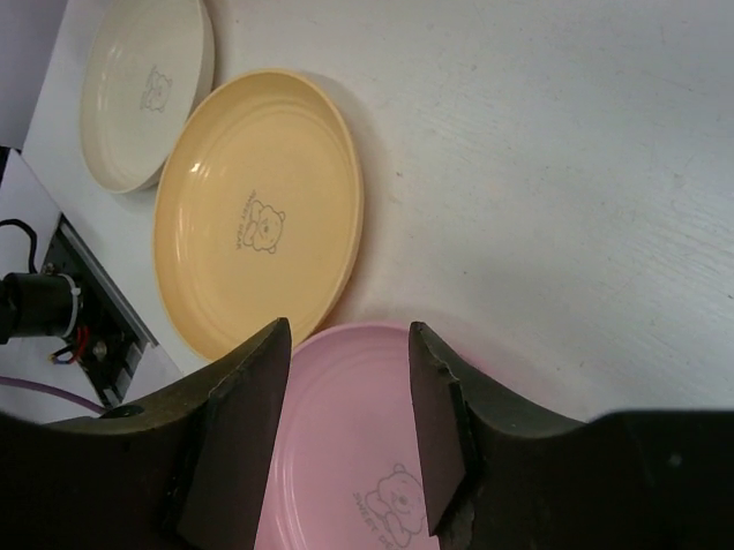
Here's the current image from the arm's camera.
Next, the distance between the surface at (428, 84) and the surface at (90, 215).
It's about 40 centimetres.
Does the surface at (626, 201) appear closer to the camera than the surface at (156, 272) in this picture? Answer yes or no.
yes
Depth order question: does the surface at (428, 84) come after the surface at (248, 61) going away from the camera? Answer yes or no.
no
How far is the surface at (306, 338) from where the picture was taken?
Depth: 26 centimetres.
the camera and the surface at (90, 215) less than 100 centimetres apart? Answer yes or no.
yes
